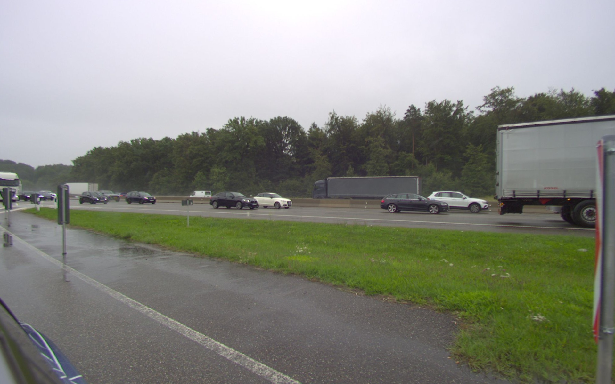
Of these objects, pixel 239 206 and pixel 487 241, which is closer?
pixel 487 241

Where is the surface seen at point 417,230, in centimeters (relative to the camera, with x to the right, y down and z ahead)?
(372, 126, 1039)

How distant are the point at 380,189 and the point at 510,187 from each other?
3290cm

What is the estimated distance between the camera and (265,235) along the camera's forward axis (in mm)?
11439

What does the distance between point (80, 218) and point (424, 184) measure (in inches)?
1495

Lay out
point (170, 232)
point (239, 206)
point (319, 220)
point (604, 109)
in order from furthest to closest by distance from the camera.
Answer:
1. point (604, 109)
2. point (239, 206)
3. point (319, 220)
4. point (170, 232)

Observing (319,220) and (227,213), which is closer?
(319,220)

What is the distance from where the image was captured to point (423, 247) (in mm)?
8609

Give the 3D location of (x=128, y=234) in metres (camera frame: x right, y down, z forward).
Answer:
(-5.99, 1.45, 11.00)

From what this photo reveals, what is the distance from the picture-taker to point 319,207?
33.8 metres

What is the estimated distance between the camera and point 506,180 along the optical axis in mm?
12925

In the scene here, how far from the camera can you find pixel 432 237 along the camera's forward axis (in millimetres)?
9386

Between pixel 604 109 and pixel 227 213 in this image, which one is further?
pixel 604 109

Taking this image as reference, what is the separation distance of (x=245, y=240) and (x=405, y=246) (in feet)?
15.3

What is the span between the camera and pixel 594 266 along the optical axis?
21.4 feet

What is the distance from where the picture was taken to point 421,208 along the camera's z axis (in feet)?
71.7

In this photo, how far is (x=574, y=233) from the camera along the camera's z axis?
9.55 m

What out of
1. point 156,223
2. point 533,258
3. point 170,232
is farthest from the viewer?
point 156,223

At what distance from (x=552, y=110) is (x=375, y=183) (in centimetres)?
5184

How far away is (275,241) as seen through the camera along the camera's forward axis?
10.4 meters

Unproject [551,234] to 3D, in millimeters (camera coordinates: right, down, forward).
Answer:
(6844, 1171, 8785)

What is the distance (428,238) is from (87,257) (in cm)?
902

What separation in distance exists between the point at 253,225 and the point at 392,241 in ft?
19.8
